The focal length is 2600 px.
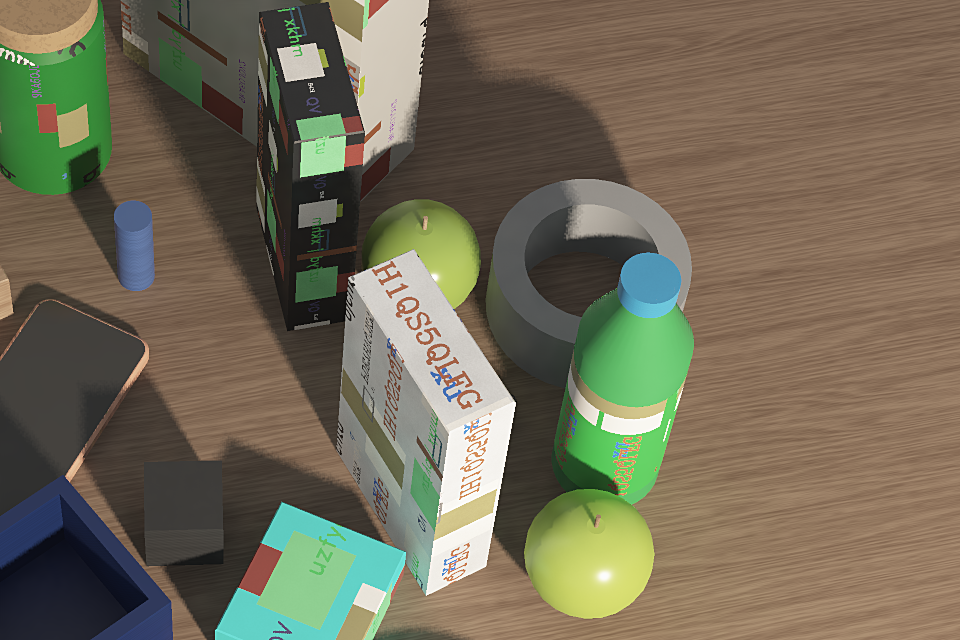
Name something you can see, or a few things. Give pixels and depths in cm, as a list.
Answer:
- bottle [624,383]: 130.6 cm
- box [307,163]: 132.5 cm

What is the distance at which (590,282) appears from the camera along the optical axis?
1494 millimetres

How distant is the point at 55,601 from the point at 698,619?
13.34 inches

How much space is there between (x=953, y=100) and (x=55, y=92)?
0.548 metres

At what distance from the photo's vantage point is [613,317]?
4.246 feet

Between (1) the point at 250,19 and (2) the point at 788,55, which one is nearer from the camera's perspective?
(1) the point at 250,19

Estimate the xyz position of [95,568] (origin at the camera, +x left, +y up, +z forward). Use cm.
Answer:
(20.1, -13.0, 135.9)

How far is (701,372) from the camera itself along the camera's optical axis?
146.7cm

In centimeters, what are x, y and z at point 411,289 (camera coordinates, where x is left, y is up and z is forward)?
(3.4, 1.5, 127.3)

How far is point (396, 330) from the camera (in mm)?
1260

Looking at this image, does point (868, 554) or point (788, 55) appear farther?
point (788, 55)

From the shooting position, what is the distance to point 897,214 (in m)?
1.537

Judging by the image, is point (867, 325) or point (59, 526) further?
point (867, 325)

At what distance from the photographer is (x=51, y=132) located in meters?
1.439

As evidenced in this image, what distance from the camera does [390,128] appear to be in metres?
1.481

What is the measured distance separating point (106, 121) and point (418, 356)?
1.027 ft

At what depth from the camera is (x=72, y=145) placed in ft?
4.773

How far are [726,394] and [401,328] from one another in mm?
270
